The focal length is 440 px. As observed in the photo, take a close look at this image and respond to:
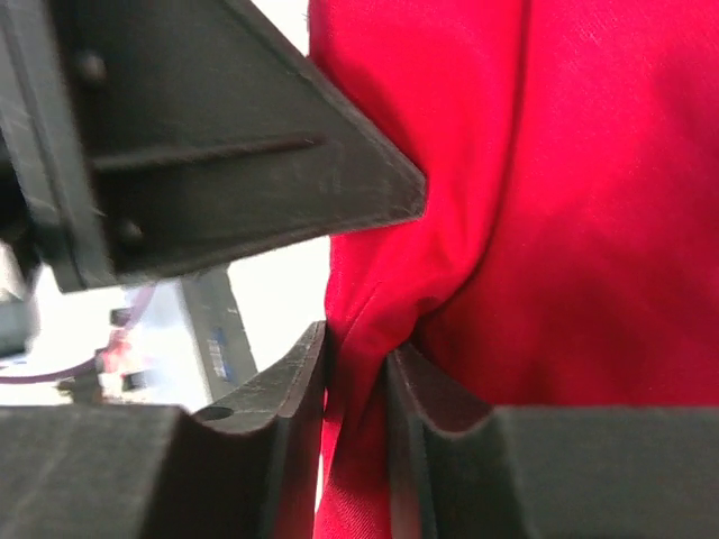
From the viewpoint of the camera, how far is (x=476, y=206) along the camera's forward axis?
4.17 inches

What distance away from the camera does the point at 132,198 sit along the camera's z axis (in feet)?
0.290

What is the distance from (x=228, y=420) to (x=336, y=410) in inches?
2.42

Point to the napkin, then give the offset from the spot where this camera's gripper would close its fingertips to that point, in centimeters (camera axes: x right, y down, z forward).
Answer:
[562,203], offset (4.5, -3.5, -5.4)

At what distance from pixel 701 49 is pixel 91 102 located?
106 mm

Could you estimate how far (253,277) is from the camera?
24.5 centimetres

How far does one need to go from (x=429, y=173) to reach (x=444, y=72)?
0.078 feet

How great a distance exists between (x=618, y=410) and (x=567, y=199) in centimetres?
7.0

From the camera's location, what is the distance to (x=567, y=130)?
92 mm

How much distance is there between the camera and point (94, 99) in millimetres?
80

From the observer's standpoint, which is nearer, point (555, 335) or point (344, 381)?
point (555, 335)

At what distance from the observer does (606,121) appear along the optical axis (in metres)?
0.087

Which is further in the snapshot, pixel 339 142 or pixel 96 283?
pixel 339 142

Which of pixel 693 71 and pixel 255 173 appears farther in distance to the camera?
pixel 255 173

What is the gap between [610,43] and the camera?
0.274ft

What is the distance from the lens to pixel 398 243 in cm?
12.1

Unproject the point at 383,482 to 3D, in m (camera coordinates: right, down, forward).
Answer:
(0.007, 0.059, 0.126)

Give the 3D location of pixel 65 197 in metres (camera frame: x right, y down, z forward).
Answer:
(-0.050, -0.013, 0.075)
